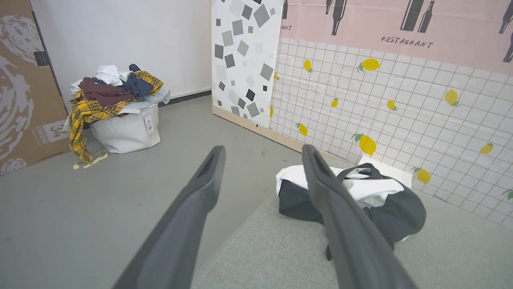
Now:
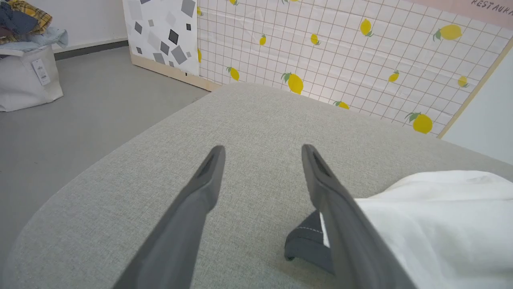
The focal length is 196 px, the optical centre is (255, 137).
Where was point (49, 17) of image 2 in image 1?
[161, 83]
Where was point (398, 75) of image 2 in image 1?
[493, 148]
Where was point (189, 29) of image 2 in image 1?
[265, 89]
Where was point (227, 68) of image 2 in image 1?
[296, 124]
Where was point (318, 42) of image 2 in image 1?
[395, 108]
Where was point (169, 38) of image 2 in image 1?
[246, 96]
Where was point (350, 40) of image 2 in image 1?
[433, 108]
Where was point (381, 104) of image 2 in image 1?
[471, 177]
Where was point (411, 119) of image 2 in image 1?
[510, 197]
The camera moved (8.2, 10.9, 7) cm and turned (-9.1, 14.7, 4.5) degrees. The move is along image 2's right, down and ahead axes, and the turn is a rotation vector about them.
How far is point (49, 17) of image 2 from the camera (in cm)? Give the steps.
In image 1: (161, 83)
Lens distortion: too large to triangulate
Depth ≈ 73.7 cm
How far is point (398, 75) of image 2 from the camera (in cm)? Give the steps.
In image 1: (493, 148)
Lens distortion: too large to triangulate
Depth ≈ 77.3 cm
